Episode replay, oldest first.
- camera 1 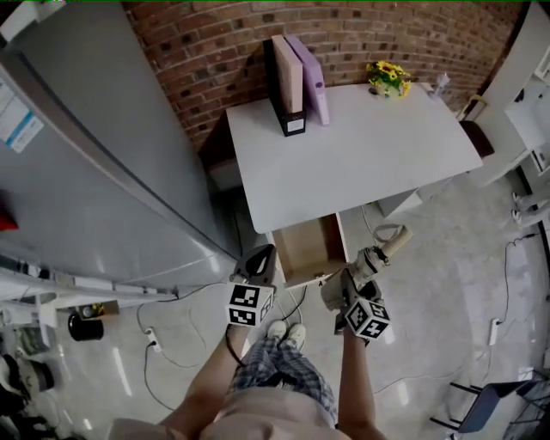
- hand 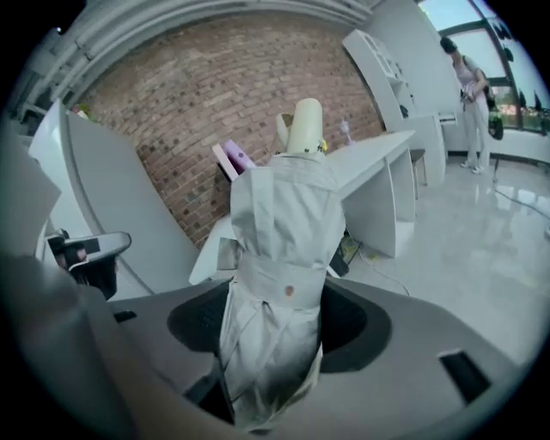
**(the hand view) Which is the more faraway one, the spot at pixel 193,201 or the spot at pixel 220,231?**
the spot at pixel 193,201

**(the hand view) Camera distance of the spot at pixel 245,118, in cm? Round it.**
77 cm

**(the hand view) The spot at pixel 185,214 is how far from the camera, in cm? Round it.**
78 cm

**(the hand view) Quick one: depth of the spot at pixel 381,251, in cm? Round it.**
80 cm

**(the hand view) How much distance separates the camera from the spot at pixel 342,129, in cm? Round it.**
87 cm

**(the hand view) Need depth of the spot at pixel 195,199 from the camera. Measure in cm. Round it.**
78 cm

